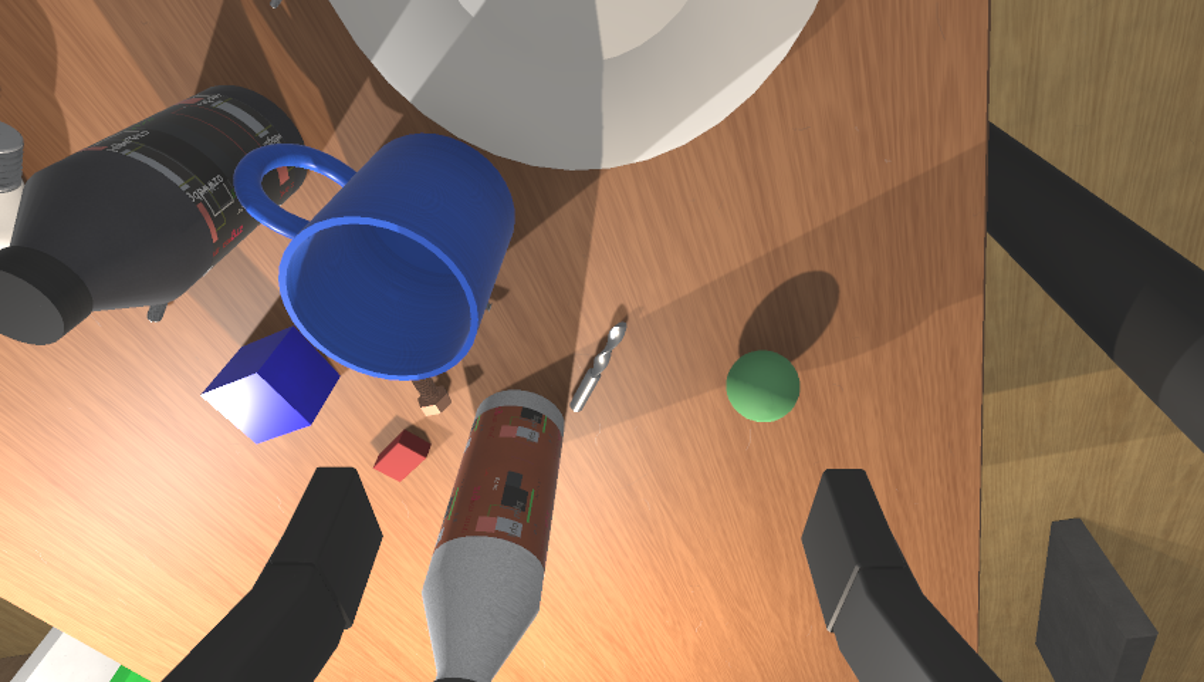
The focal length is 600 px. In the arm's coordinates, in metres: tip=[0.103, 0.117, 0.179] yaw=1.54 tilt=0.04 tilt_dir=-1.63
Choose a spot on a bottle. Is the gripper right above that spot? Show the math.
Bottle: pixel (138, 213)
Where the gripper would land: (618, 157)
Gap right in the image ≈ -0.167 m
Gap up in the image ≈ 0.018 m (as if seen from straight overhead; perspective puts the point's pixel below the landing spot)
Image right, in the arm's axes = (cos(yaw), sin(yaw)) = (cos(1.54), sin(1.54)) = (0.031, 1.000)
Image up, in the arm's axes = (-sin(yaw), cos(yaw)) = (-1.000, 0.031)
Move = gap right × image right + gap up × image up = -0.167 × (0.031, 1.000) + 0.018 × (-1.000, 0.031) = (-0.023, -0.166) m
New position = tip + move = (0.103, 0.117) + (-0.023, -0.166) = (0.080, -0.049) m
Distance to move = √((-0.023)² + (-0.166)²) = 0.168 m
Lined up (within 0.02 m)? 0.168 ≥ 0.02, so no
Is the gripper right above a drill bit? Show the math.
Drill bit: pixel (598, 368)
Where the gripper would land: (618, 157)
Gap right in the image ≈ -0.011 m
Gap up in the image ≈ -0.132 m
Image right, in the arm's axes = (cos(yaw), sin(yaw)) = (cos(1.54), sin(1.54)) = (0.031, 1.000)
Image up, in the arm's axes = (-sin(yaw), cos(yaw)) = (-1.000, 0.031)
Move = gap right × image right + gap up × image up = -0.011 × (0.031, 1.000) + (-0.132) × (-1.000, 0.031) = (0.132, -0.015) m
New position = tip + move = (0.103, 0.117) + (0.132, -0.015) = (0.235, 0.102) m
Distance to move = √(0.132² + (-0.015)²) = 0.133 m
Lined up (within 0.02 m)? 0.133 ≥ 0.02, so no
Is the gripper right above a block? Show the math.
Block: pixel (273, 385)
Where the gripper would land: (618, 157)
Gap right in the image ≈ -0.197 m
Gap up in the image ≈ -0.121 m
Image right, in the arm's axes = (cos(yaw), sin(yaw)) = (cos(1.54), sin(1.54)) = (0.031, 1.000)
Image up, in the arm's axes = (-sin(yaw), cos(yaw)) = (-1.000, 0.031)
Move = gap right × image right + gap up × image up = -0.197 × (0.031, 1.000) + (-0.121) × (-1.000, 0.031) = (0.115, -0.201) m
New position = tip + move = (0.103, 0.117) + (0.115, -0.201) = (0.218, -0.084) m
Distance to move = √(0.115² + (-0.201)²) = 0.232 m
Lined up (within 0.02 m)? 0.232 ≥ 0.02, so no
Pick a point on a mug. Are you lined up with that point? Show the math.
Mug: pixel (384, 273)
Where the gripper would land: (618, 157)
Gap right in the image ≈ -0.123 m
Gap up in the image ≈ -0.056 m
Image right, in the arm's axes = (cos(yaw), sin(yaw)) = (cos(1.54), sin(1.54)) = (0.031, 1.000)
Image up, in the arm's axes = (-sin(yaw), cos(yaw)) = (-1.000, 0.031)
Move = gap right × image right + gap up × image up = -0.123 × (0.031, 1.000) + (-0.056) × (-1.000, 0.031) = (0.052, -0.125) m
New position = tip + move = (0.103, 0.117) + (0.052, -0.125) = (0.155, -0.008) m
Distance to move = √(0.052² + (-0.125)²) = 0.135 m
Lined up (within 0.02 m)? 0.135 ≥ 0.02, so no
